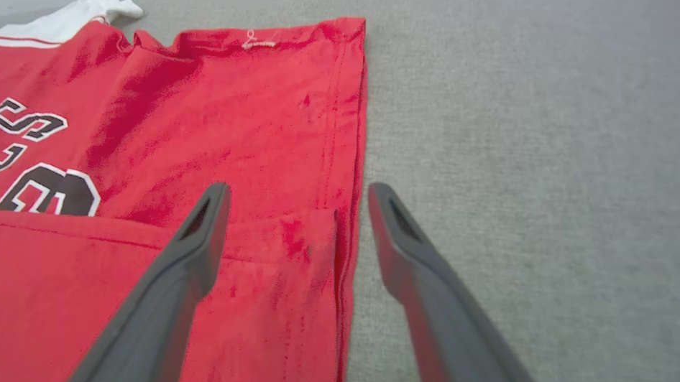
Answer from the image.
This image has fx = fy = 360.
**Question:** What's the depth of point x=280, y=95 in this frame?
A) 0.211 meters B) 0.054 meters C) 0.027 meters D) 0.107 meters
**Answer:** A

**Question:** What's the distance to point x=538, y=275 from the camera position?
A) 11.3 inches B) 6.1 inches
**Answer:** B

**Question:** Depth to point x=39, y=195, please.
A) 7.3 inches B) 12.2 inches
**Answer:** A

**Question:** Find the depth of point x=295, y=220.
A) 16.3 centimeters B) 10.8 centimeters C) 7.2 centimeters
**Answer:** A

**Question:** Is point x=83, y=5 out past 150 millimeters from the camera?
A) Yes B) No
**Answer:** A

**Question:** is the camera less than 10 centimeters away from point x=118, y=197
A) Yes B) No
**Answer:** B

